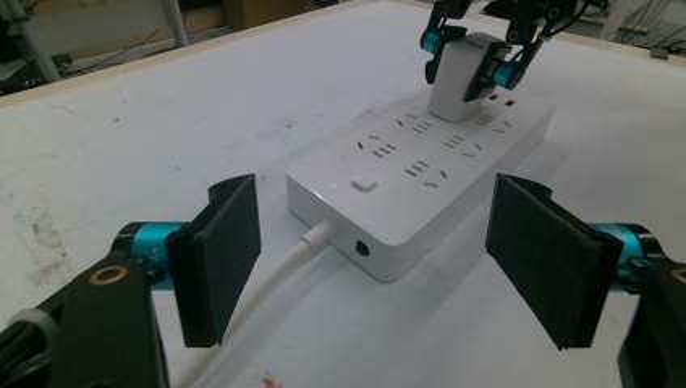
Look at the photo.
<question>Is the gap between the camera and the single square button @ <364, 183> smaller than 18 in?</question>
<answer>yes</answer>
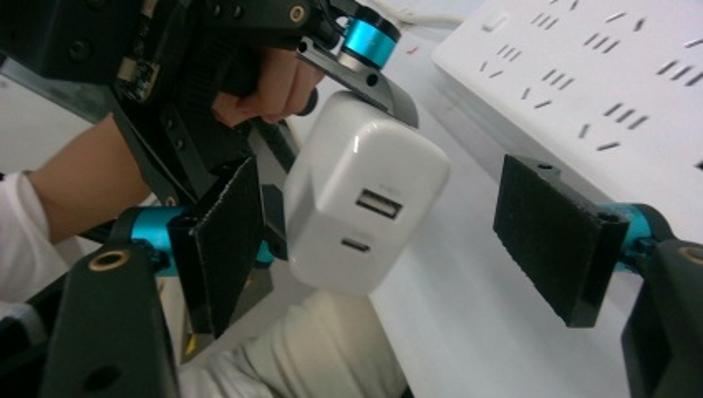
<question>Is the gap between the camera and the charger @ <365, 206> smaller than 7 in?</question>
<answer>yes</answer>
